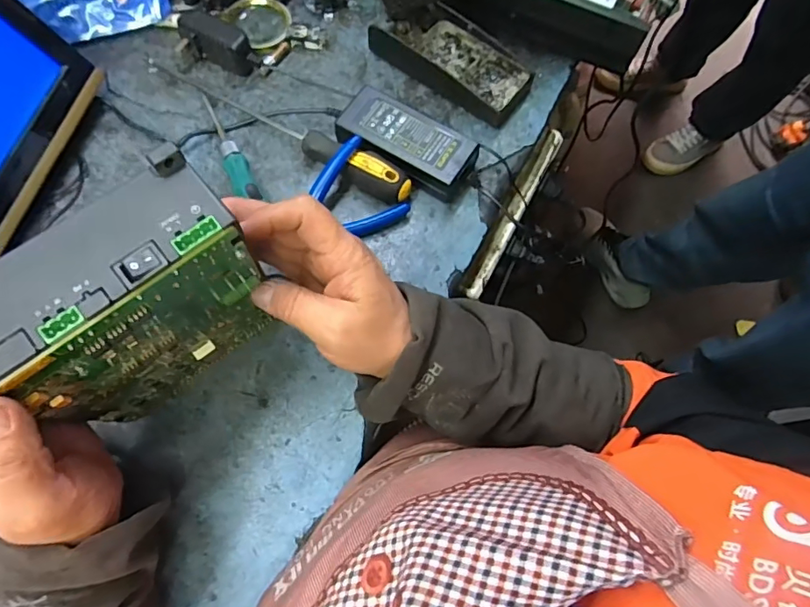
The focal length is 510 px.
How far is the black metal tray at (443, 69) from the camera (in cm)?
51.6
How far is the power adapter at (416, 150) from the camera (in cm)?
47.9
